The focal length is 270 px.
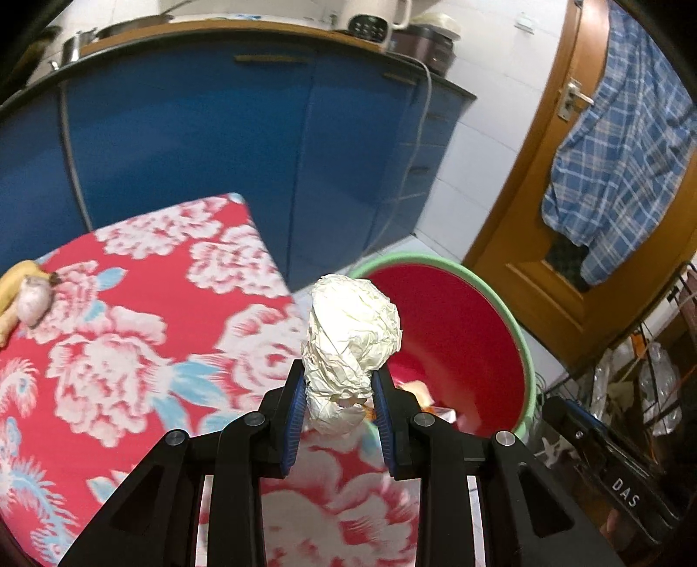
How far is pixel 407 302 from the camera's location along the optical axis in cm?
35.6

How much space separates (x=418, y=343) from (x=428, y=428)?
35.2 centimetres

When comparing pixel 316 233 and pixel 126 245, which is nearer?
pixel 126 245

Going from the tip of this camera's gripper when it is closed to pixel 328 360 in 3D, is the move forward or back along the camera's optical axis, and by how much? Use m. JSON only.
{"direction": "back", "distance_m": 0.036}

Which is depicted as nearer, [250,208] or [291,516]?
[291,516]

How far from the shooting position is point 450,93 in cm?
70.7

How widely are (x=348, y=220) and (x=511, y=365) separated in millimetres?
698

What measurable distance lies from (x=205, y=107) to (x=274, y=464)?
1.624 ft

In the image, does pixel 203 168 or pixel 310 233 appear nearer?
pixel 203 168

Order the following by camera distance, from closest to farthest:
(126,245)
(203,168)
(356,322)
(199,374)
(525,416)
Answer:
(356,322), (199,374), (525,416), (126,245), (203,168)

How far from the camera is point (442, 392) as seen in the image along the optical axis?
1.381ft

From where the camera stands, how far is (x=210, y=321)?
19.5cm

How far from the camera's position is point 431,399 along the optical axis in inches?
17.26

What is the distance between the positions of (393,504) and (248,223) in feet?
0.986

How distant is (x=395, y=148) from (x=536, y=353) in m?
1.036

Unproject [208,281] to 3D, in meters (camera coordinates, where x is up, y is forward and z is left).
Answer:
(0.015, 0.220, 0.120)

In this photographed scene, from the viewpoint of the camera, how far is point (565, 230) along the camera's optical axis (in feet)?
2.270

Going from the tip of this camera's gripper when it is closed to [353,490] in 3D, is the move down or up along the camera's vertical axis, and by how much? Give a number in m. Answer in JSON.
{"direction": "down", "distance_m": 0.084}

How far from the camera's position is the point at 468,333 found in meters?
0.346

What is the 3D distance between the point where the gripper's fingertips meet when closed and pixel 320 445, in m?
0.063

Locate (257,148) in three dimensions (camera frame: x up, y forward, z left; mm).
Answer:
(298, 457, 170)

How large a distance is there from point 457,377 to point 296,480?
32.5cm

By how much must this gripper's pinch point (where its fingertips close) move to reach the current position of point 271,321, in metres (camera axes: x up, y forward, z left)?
(0.016, 0.076, 0.056)

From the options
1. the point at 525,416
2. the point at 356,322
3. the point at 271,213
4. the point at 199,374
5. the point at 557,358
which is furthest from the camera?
the point at 557,358

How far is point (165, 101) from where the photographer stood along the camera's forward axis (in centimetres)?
26.5

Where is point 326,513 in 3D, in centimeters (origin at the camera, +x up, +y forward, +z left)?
(-12.8, 12.3, 0.9)

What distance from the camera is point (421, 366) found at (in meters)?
0.441
